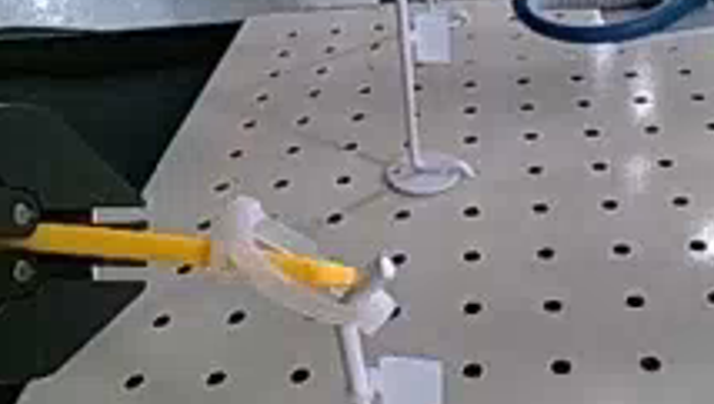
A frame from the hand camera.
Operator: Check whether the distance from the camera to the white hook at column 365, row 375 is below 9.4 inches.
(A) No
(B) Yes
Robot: B
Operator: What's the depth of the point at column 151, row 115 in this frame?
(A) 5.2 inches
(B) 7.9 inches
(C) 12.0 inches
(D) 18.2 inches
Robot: D
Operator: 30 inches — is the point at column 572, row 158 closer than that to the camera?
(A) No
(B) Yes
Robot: B
